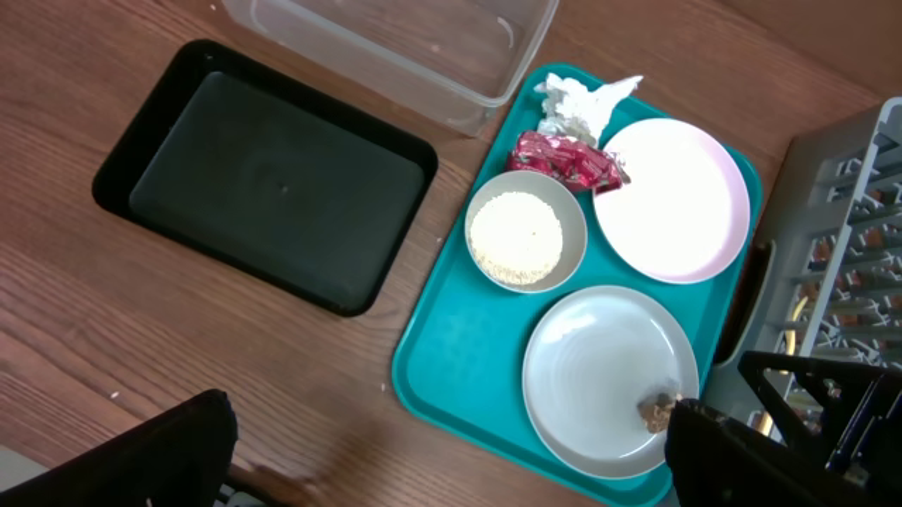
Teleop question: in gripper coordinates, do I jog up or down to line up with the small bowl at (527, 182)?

Down.

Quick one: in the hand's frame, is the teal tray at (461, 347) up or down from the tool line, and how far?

8.3 inches down.

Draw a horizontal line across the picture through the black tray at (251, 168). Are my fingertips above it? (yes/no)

No.

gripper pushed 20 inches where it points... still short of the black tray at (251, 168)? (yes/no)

No.

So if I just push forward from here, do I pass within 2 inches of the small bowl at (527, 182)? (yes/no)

No.

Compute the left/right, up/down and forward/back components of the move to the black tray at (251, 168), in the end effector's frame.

7.9 inches left, then 2.0 inches down, then 14.9 inches forward.

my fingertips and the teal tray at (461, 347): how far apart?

About 14.3 inches.

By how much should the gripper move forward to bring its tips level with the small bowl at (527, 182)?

About 14.7 inches.

